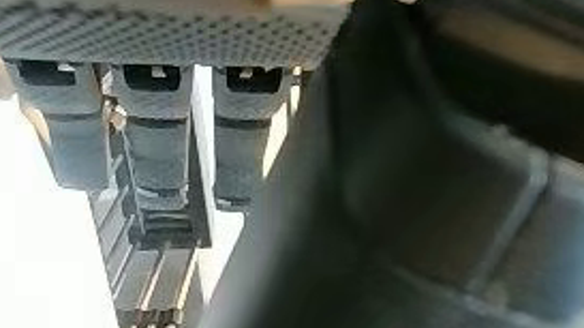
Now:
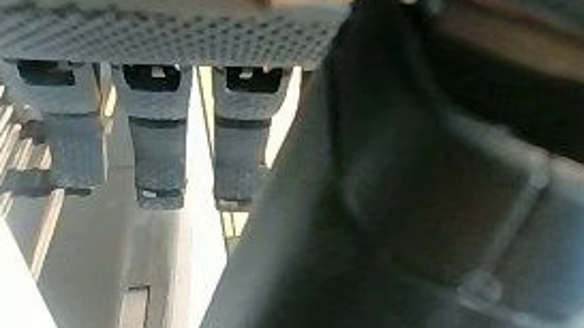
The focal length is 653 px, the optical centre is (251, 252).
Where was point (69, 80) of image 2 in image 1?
on the gripper
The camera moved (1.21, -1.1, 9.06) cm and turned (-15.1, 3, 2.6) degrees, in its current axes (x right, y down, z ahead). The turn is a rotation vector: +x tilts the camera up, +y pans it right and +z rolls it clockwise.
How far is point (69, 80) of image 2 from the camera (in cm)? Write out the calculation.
Match in image 1: it moves with the camera, so can't triangulate
Depth ≈ 12.0 cm
